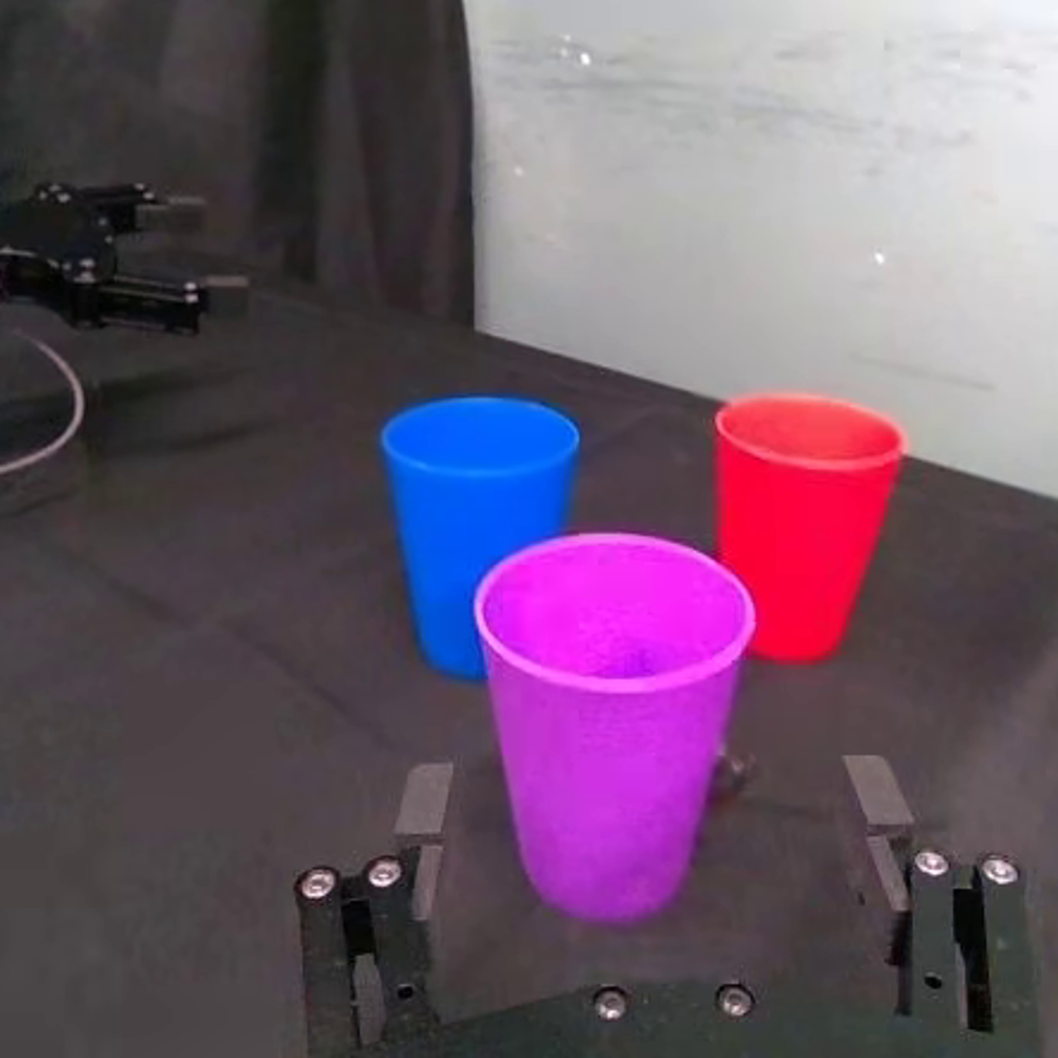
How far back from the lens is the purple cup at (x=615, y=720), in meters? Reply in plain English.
The distance from the camera to the purple cup at (x=615, y=720) is 0.191m.
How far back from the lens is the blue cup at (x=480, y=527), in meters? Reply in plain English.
The distance from the camera to the blue cup at (x=480, y=527) is 0.287m.
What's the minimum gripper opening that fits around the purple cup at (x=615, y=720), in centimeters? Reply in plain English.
From the image, the width of the purple cup at (x=615, y=720) is estimated at 5.2cm.
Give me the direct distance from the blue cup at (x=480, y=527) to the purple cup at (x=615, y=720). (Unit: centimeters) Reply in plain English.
Measured in 3D, the distance from the blue cup at (x=480, y=527) to the purple cup at (x=615, y=720) is 11.0cm.
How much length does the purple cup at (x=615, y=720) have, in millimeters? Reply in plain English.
Physically, the purple cup at (x=615, y=720) is about 97mm in length.
